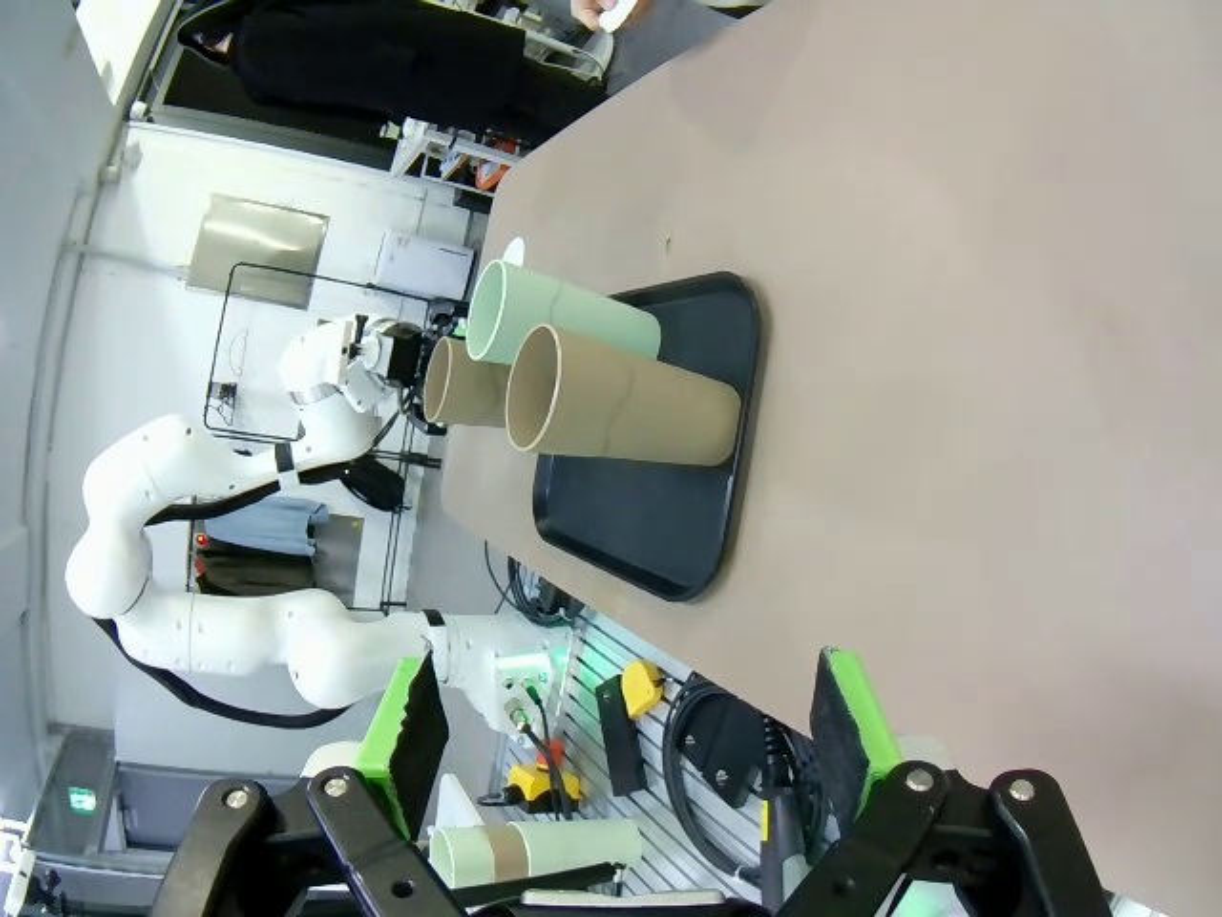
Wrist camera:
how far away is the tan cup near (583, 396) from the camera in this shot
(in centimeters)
Roughly 42 cm.

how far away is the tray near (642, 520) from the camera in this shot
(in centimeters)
Roughly 61 cm.

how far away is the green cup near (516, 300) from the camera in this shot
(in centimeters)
Roughly 53 cm.

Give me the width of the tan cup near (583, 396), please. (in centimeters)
Roughly 7 cm.

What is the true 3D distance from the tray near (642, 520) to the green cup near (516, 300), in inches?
Roughly 9 in.

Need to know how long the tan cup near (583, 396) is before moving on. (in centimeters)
Roughly 17 cm.

